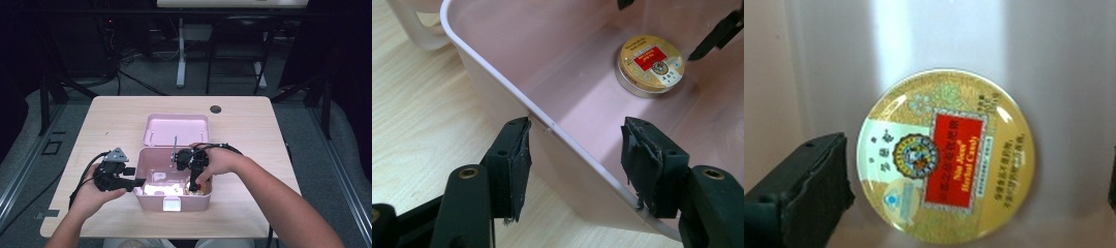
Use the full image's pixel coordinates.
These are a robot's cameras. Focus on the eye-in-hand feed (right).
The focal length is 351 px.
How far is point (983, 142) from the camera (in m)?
0.133
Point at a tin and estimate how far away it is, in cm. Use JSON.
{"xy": [945, 155], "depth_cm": 13.4}
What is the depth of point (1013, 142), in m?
0.132
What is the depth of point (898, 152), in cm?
13.4
